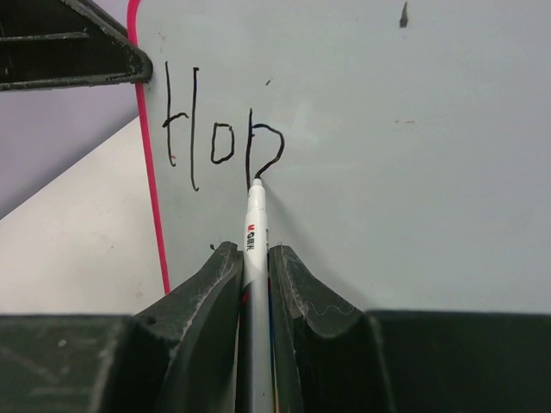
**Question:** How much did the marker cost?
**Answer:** The photo doesn't show the marker's price, so I can't tell.

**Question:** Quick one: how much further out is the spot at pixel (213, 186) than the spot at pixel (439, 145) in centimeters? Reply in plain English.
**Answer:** That's about 7.3 cm.

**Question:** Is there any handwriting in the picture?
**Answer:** Yes, there are dark handwritten letters on the pale surface.

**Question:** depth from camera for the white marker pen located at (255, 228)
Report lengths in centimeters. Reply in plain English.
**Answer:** About 15.5 cm from the camera.

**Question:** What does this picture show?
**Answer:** A black gripper holds a white marker against a pale board with a pink edge, where dark letters have been written.

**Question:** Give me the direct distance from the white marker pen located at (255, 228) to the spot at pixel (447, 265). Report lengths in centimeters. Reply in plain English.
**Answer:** approx 8.4 cm

